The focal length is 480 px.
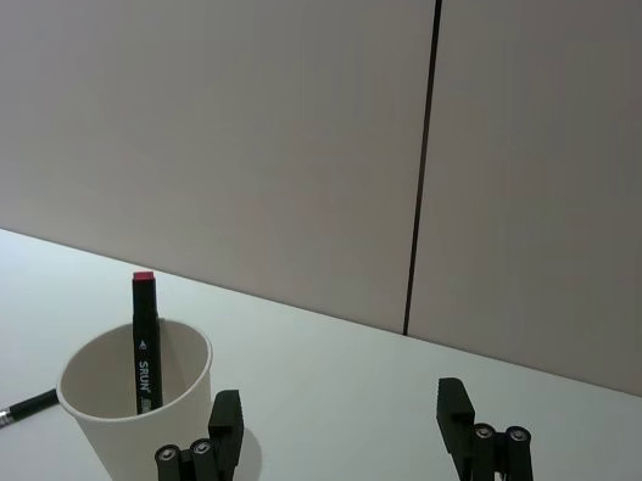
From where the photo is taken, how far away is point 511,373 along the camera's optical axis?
1.382 feet

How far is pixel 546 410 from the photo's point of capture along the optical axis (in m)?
0.389

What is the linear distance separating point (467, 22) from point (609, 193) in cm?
15.5

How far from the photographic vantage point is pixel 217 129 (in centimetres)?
44.8

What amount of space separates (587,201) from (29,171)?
23.92 inches

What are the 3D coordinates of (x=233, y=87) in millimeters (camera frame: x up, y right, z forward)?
(131, -75, 416)

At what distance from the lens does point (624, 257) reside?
0.347m

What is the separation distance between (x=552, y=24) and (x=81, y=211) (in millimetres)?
536

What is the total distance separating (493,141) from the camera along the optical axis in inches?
13.90

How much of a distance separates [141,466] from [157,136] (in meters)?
0.316

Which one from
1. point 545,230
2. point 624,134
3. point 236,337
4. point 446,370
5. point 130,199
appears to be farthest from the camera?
point 130,199

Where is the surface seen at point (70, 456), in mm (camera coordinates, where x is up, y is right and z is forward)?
(-175, -203, 383)

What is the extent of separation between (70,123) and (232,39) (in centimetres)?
24.5

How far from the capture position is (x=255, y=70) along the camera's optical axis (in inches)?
15.65

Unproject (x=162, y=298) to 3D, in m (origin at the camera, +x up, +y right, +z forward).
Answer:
(-0.066, -0.178, 0.539)

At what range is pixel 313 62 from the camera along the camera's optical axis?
0.375 m

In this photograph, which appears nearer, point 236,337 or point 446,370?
point 446,370

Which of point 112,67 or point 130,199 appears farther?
point 130,199

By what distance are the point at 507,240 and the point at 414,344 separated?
13.8cm

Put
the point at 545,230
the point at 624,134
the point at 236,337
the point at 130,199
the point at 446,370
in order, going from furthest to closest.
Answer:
the point at 130,199, the point at 236,337, the point at 446,370, the point at 545,230, the point at 624,134

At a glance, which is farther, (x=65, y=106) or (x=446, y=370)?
(x=65, y=106)

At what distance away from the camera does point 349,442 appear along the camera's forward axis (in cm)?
37.7

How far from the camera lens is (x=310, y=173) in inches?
16.86
